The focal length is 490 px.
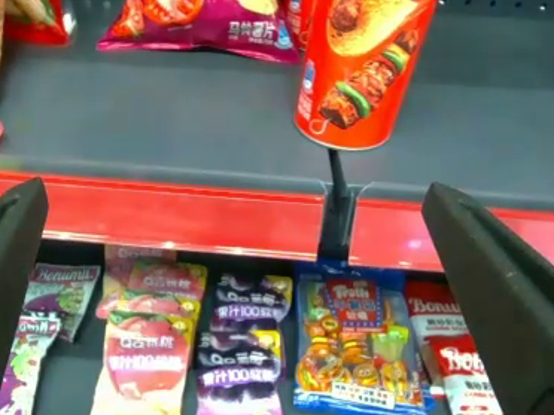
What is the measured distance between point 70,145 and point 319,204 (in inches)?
6.36

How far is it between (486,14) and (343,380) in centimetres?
44.1

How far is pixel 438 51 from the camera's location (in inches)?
18.29

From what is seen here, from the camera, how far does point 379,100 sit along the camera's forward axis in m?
0.31

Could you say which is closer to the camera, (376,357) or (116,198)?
(116,198)

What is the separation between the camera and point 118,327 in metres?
0.62

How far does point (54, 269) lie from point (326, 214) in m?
0.56

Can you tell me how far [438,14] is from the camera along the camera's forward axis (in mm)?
528

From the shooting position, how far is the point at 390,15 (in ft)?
0.91

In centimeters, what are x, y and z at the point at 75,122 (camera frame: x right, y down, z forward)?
(-13.8, -5.8, 32.0)

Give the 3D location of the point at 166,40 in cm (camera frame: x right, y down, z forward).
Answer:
(-9.3, -14.0, 40.4)

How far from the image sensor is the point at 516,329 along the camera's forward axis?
9.9cm

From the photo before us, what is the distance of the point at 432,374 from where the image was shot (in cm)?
67.4

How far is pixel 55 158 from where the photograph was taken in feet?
0.95

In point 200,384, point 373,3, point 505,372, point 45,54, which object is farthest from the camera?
point 200,384

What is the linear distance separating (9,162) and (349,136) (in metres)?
0.21

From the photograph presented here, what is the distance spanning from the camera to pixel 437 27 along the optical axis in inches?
19.78

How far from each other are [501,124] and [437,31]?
0.16 m

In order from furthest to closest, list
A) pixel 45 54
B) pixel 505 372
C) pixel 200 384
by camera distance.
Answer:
pixel 200 384, pixel 45 54, pixel 505 372

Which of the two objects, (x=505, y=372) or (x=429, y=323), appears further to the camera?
(x=429, y=323)

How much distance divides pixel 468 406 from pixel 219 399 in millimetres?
307

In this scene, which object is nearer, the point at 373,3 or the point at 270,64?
the point at 373,3

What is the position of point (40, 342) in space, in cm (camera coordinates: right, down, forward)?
(-30.5, 17.7, 59.3)
